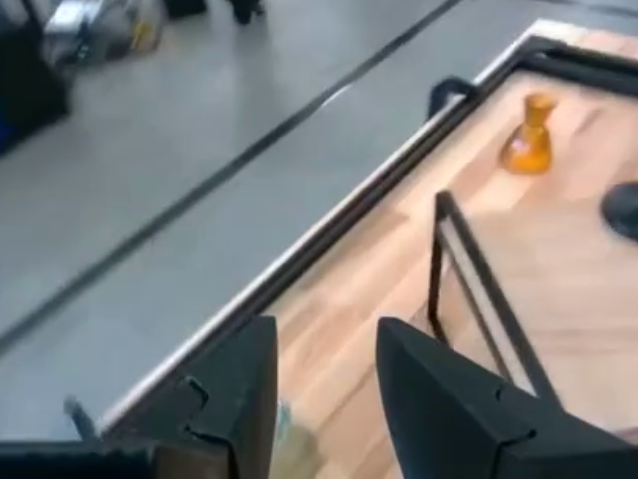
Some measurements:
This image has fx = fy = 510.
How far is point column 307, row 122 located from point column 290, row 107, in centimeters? 14.1
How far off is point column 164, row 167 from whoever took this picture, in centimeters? 217.0
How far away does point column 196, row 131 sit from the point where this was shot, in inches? 90.8
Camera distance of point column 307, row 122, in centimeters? 221.3
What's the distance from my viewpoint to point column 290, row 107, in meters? 2.295
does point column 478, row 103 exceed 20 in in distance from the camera Yes.
